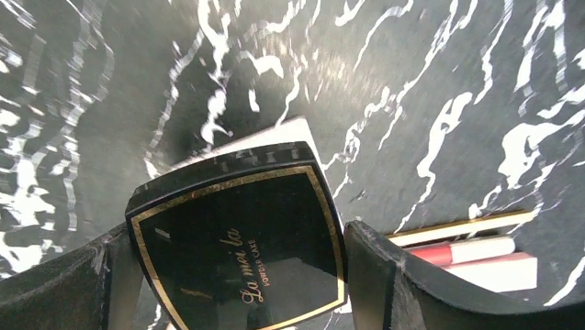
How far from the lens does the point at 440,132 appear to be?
0.239 m

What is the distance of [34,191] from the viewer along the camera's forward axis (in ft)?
0.696

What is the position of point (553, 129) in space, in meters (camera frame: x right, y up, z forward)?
(0.157, 0.021, 0.250)

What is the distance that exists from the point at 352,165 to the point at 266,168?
0.123 metres

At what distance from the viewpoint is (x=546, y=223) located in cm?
26.9

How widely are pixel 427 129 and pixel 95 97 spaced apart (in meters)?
0.186

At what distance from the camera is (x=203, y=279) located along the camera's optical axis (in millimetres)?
132

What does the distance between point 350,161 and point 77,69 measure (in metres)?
0.156

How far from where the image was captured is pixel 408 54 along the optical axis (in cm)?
22.3

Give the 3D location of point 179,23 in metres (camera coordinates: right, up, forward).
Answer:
(-0.058, 0.072, 0.201)

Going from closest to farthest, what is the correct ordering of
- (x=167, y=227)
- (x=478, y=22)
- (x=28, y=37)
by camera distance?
1. (x=167, y=227)
2. (x=28, y=37)
3. (x=478, y=22)

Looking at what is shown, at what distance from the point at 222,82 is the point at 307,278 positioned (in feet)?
0.392

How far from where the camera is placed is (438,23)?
0.725 feet

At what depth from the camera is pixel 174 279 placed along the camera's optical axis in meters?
0.131

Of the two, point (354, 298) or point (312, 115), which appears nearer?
point (354, 298)

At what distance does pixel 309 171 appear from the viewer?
0.403 ft

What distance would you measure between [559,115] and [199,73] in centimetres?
21.2

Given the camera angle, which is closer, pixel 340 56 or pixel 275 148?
pixel 275 148

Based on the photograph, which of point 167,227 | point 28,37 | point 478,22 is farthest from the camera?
point 478,22

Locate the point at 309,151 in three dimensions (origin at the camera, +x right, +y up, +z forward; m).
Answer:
(0.005, 0.004, 0.129)

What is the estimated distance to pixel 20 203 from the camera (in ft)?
0.698

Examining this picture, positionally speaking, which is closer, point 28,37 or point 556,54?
point 28,37

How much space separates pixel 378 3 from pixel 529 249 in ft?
0.625
